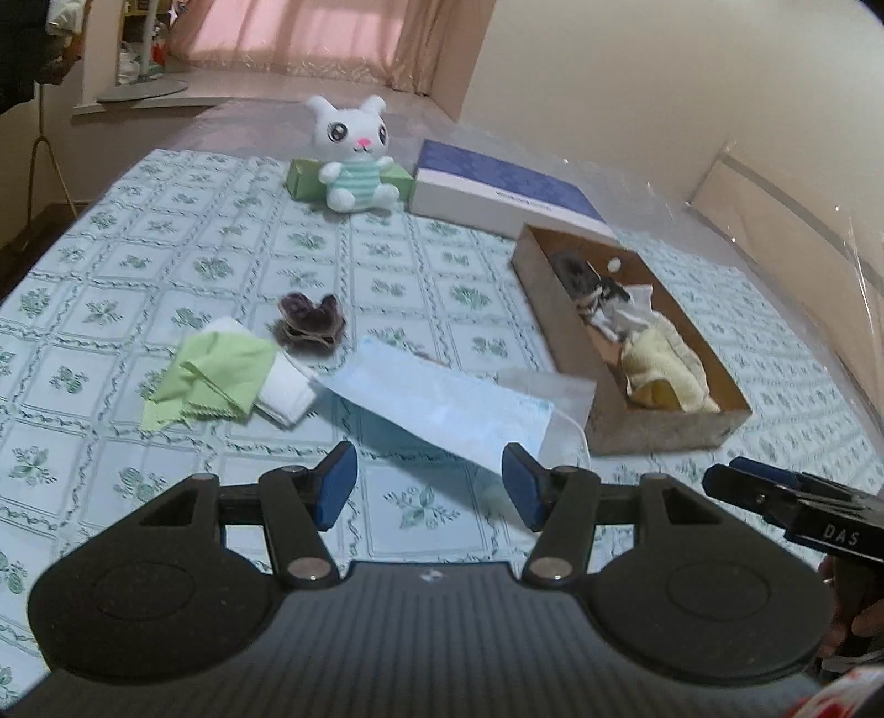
> With col = 1 - int(2 * x / width), which index would the cardboard box located at <618, 427> get, column 1 or column 0?
Column 0.
> With pixel columns counted from the left edge, is the white cloth located at <287, 395>'s column minus the centre column negative or positive?
Negative.
> Scanning this photo from top to bottom, which of the plush rabbit or the light blue face mask do you reach last?
The light blue face mask.
> To centre the cardboard box located at <618, 427> in a zoomed-in view, which direction should the view window pan, right or left?
Right.
